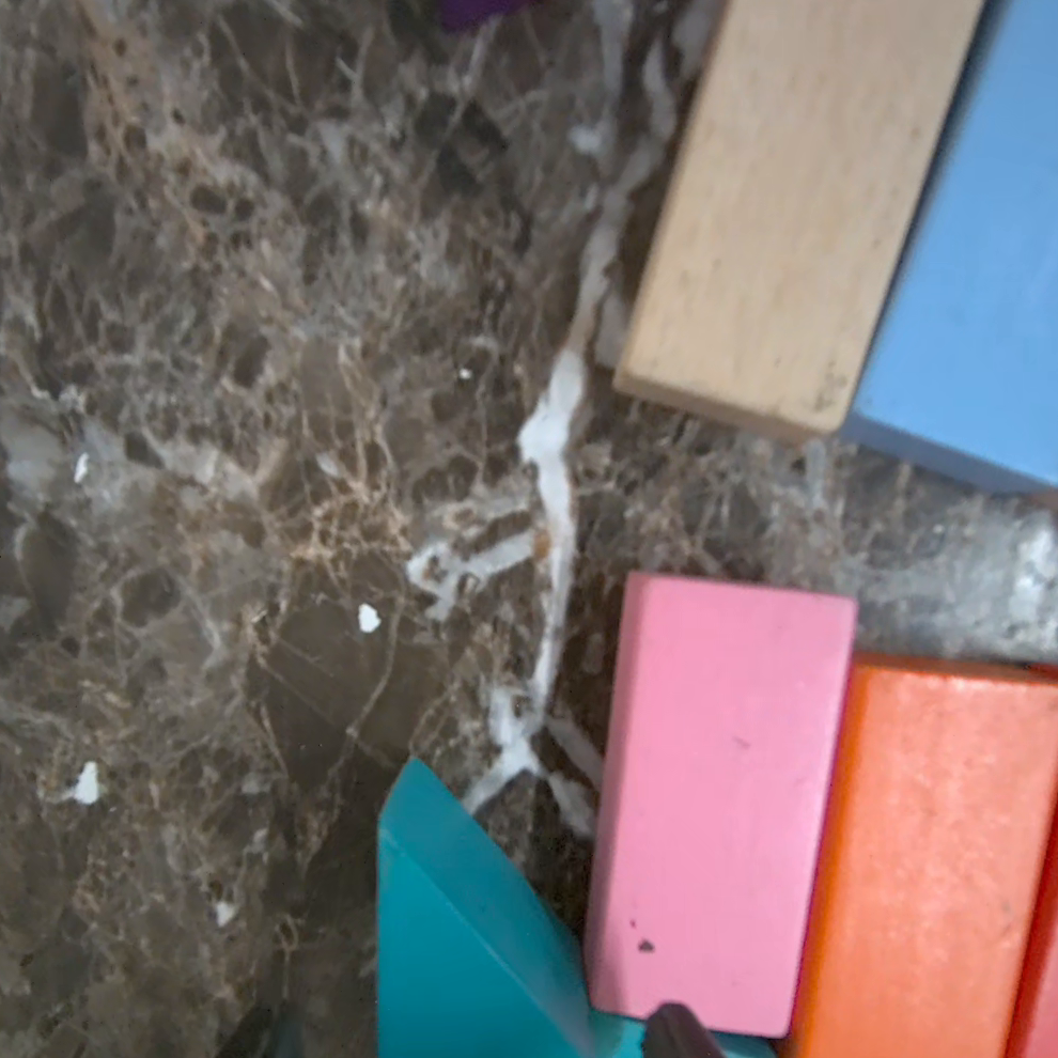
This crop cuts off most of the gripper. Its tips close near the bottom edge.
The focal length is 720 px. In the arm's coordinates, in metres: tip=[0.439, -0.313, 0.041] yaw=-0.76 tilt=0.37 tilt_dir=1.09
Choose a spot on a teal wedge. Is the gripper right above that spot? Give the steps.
Teal wedge: pixel (471, 938)
Where the gripper would land: (467, 1041)
Gap right in the picture ≈ 0.001 m
Gap up in the picture ≈ 0.016 m
Picture right, in the arm's axes = (cos(yaw), sin(yaw)) = (cos(-0.76), sin(-0.76)) = (0.725, -0.689)
Picture up, in the arm's axes = (-sin(yaw), cos(yaw)) = (0.689, 0.725)
Move = gap right · picture right + gap up · picture up = 0.001 · (0.725, -0.689) + 0.016 · (0.689, 0.725) = (0.012, 0.011) m
Goal = tip + move = (0.439, -0.313) + (0.012, 0.011) = (0.451, -0.302) m
Distance to move = √(0.012² + 0.011²) = 0.016 m
Lined up (within 0.02 m)? 0.016 < 0.02, so yes
